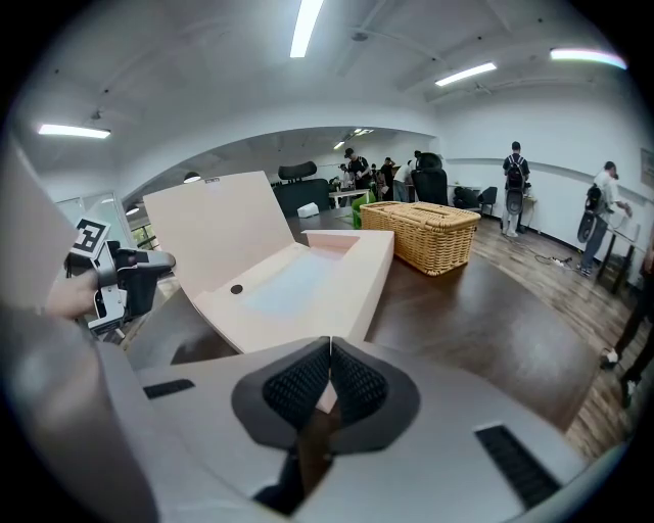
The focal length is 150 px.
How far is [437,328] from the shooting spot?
15.9cm

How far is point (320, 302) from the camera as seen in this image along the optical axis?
15.4 centimetres

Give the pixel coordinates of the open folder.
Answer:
(297, 275)

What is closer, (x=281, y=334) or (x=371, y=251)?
(x=281, y=334)

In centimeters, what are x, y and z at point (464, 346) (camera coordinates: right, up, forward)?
(15.0, -9.4, 12.7)

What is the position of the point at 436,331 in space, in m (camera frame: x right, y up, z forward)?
(0.128, -0.083, 0.155)

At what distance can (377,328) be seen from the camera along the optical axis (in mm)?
182

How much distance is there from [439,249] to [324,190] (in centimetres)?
132.5

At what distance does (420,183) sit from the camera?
1.229 metres

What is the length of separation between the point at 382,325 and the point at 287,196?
4.500ft

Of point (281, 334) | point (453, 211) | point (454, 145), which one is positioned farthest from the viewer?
point (454, 145)

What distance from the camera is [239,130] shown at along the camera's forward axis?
6.793ft

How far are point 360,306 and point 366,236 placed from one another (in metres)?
0.200

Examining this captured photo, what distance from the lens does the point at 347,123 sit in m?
2.527

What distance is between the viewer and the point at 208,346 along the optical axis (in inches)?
6.92

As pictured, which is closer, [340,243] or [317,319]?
[317,319]

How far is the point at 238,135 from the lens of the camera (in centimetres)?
210.6

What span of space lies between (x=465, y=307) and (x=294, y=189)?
1.426 m
